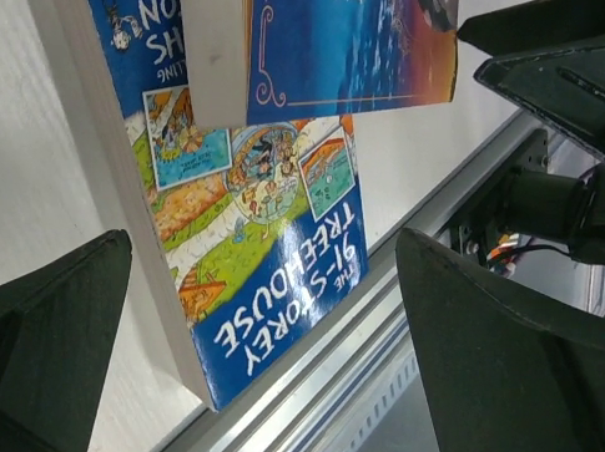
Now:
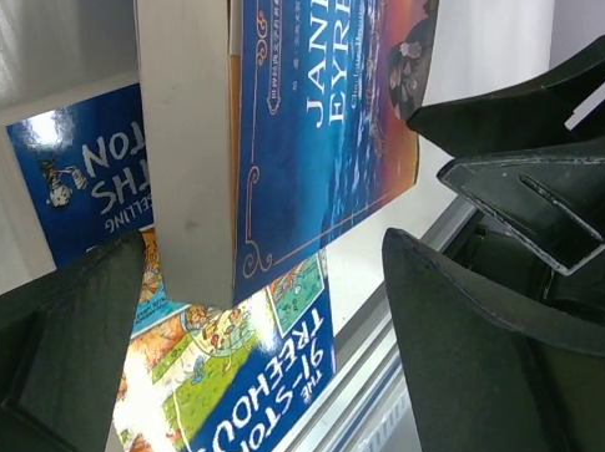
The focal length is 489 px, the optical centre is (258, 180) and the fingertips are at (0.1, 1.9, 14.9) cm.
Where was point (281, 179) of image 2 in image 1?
[295, 30]
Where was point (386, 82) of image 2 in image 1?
out of view
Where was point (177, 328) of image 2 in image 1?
[219, 185]
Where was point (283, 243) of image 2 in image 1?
[297, 89]
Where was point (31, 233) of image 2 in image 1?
[98, 74]
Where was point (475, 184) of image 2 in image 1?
[511, 81]
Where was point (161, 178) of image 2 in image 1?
[190, 17]
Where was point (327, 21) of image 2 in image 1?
out of view
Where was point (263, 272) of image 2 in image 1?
[277, 106]
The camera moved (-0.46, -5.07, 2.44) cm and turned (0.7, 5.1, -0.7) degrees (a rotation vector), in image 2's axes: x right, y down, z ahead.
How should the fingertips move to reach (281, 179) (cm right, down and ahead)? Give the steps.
In image 1: (295, 30)
Lens distortion: small
Without the rotation = (295, 30) rotated by (-0.7, -5.1, 0.7) degrees = (253, 37)
Parallax in y = 37 - 179 = -142 px
Pixels from centre = 37 - 180 = -143 px
Depth = (focal length * move down - pixels from centre * move ahead) / parallax = (489 * (-5.07) - (-143) * 2.44) / (-142) = (-2479.23 - (-348.92)) / (-142) = -2130.31 / (-142) = 15.0 cm
Right of the camera = (x - centre x) * depth / focal length = (281 - 258) * 15.0 / 489 = 0.7 cm
Down from the camera = (y - centre y) * depth / focal length = (179 - 180) * 15.0 / 489 = 0.0 cm
Offset = (right, down, depth) - fingertips = (0.7, 0.0, 15.0) - (0.1, 1.9, 14.9) = (0.6, -1.9, 0.1) cm
Between the fingers? no
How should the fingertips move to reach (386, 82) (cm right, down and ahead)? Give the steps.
In image 1: out of view, so can't triangulate
Depth ≈ 22.4 cm
Right of the camera = (x - centre x) * depth / focal length = (386 - 258) * 22.4 / 489 = 5.9 cm
Down from the camera = (y - centre y) * depth / focal length = (82 - 180) * 22.4 / 489 = -4.5 cm
Offset = (right, down, depth) - fingertips = (5.9, -4.5, 22.4) - (0.1, 1.9, 14.9) = (5.8, -6.4, 7.5) cm
Between the fingers? no
